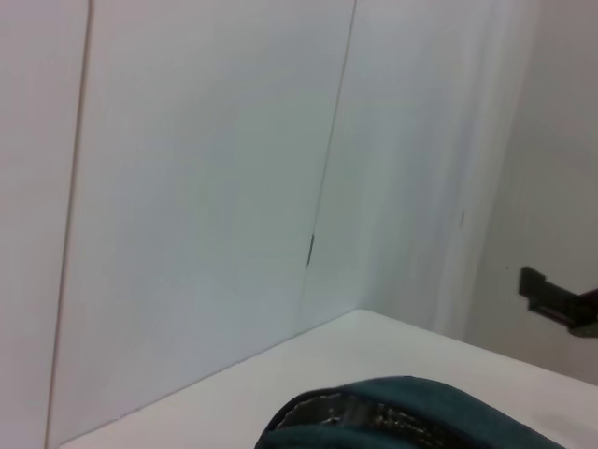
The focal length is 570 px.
From this vantage point, how far off is the spot at <576, 429>? Answer in centimetres. Answer in JSON.
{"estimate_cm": 67.1}
Please give distance of the spot at <287, 297> from the spot at <424, 354>. Answer in centimetres. Answer in JSON.
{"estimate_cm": 23.8}
Depth estimate for the spot at <484, 22>, please. Answer in centimetres. Answer in JSON.
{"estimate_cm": 109.0}
Can you tell how far the spot at <424, 354> is from the camera? Answer in centimetres. Answer in JSON.
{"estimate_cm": 80.6}
How far away does the spot at <208, 216> sit from the point where this was shot? Answer in centimetres. Answer in JSON.
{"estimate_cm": 53.1}
Please identify which of the spot at <287, 297> and the spot at <477, 290> is nearest the camera. Answer in JSON.
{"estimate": "spot at <287, 297>"}
From the spot at <576, 429>, how far is the spot at <462, 259>? Answer in centimetres. Answer in JSON.
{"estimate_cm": 75.2}
